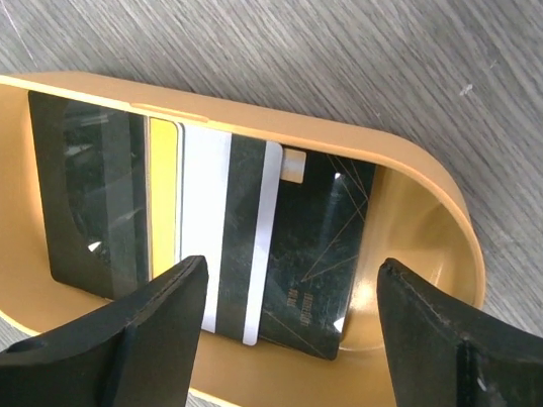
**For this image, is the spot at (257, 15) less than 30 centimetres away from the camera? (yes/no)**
Yes.

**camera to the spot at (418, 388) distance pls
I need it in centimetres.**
About 9.7 centimetres from the camera.

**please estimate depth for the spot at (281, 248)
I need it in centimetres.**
The camera is 15.9 centimetres from the spot at (281, 248).

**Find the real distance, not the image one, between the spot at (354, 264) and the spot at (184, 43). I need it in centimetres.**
Just about 10.1 centimetres.

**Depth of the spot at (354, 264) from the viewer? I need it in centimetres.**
15.2 centimetres, roughly.

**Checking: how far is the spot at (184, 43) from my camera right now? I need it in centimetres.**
16.3 centimetres.

